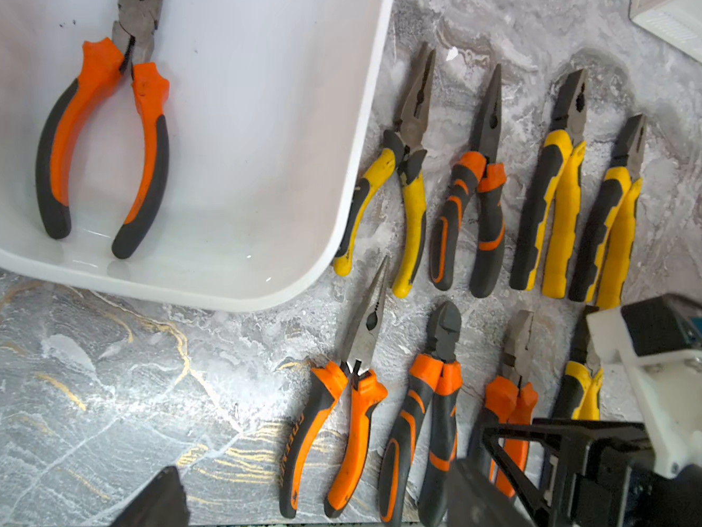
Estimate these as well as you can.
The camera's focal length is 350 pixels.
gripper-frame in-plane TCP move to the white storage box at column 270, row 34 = left: 2.7 cm, up: 11.3 cm
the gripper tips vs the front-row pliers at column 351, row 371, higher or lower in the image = lower
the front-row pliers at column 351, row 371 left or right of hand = right
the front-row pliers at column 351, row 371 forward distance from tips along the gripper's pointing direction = 11.7 cm
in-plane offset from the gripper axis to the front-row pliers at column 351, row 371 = right: 2.3 cm, down: 6.9 cm
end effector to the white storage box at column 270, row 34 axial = 18.6 cm
